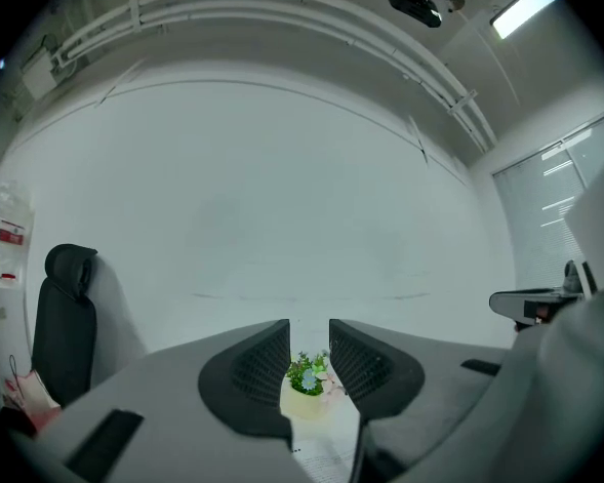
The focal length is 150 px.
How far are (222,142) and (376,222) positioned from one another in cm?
73.3

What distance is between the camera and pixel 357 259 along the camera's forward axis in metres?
0.563

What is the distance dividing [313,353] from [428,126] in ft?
8.260

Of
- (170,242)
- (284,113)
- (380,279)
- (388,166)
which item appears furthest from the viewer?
(388,166)

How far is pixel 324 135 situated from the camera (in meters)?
0.681

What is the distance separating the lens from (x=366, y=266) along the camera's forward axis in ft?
1.863

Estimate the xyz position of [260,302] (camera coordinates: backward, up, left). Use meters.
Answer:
(-0.446, -0.183, 0.126)

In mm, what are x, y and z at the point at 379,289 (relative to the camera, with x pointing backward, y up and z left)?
(-559, -193, -310)

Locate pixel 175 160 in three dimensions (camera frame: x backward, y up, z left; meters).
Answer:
(-0.466, 0.311, 0.485)

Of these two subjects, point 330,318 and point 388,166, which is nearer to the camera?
point 330,318

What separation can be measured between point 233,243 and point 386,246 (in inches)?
23.56

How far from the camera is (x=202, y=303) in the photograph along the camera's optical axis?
1.312 ft

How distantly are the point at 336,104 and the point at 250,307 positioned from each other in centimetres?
120.0

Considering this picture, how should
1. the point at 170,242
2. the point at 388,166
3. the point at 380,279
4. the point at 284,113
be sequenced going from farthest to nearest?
the point at 388,166, the point at 284,113, the point at 380,279, the point at 170,242

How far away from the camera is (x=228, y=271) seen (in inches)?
17.39

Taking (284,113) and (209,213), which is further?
(284,113)

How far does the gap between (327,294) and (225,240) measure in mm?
378

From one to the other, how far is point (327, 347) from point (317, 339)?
0.159 feet

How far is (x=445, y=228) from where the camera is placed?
806 millimetres

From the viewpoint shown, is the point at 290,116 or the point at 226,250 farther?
the point at 290,116

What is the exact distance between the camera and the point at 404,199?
2.396 ft

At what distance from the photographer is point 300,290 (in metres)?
0.484

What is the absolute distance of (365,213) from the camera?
62.7 cm
